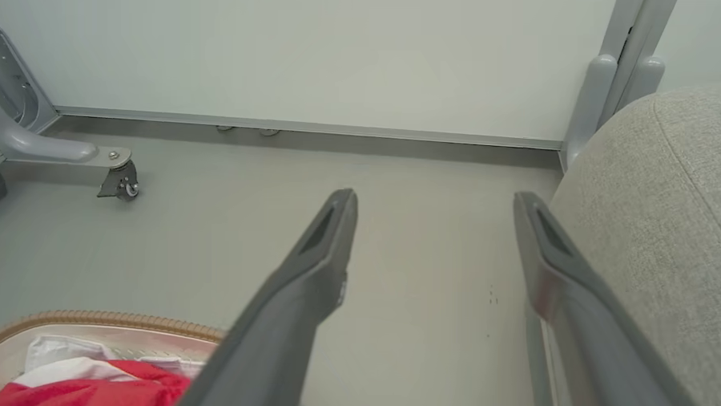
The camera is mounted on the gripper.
<question>Taking depth into account, what's the distance between point x=18, y=339 and point x=424, y=93? Use cm. Use a full sentence.</question>
<answer>Point x=424, y=93 lies at a distance from point x=18, y=339 of about 53.8 centimeters.</answer>
<question>How far away does point x=156, y=173 sit from the point where this was shot? Use cm. Use a full sentence.</question>
<answer>From the lens, point x=156, y=173 is about 75.5 centimeters away.</answer>
<question>Depth estimate for point x=698, y=357, please. Use cm. Use a full sentence.</question>
<answer>The camera is separated from point x=698, y=357 by 17.1 centimeters.</answer>
